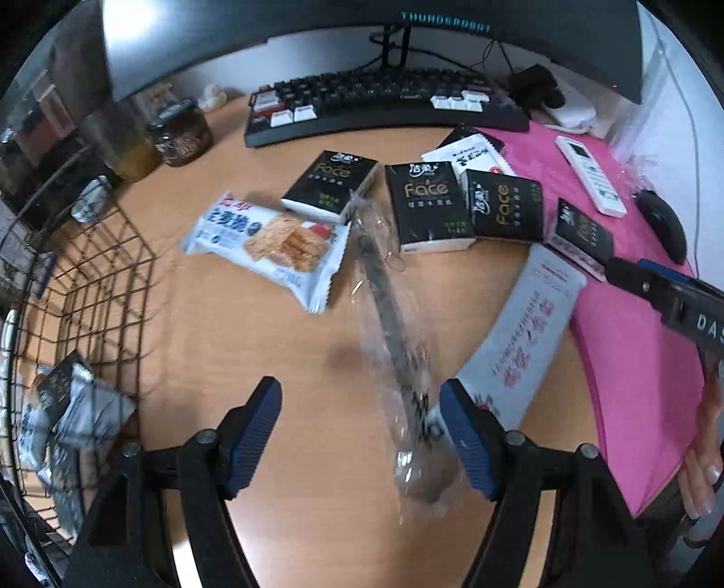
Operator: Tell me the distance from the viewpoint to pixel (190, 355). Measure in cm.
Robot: Around 15.8cm.
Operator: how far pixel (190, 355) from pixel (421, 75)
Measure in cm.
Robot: Around 35.2cm.
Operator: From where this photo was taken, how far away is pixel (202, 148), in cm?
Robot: Around 23.2cm.
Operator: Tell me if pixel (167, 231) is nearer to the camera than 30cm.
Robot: Yes.
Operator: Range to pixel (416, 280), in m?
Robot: Around 0.171m.
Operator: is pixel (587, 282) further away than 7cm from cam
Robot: Yes.
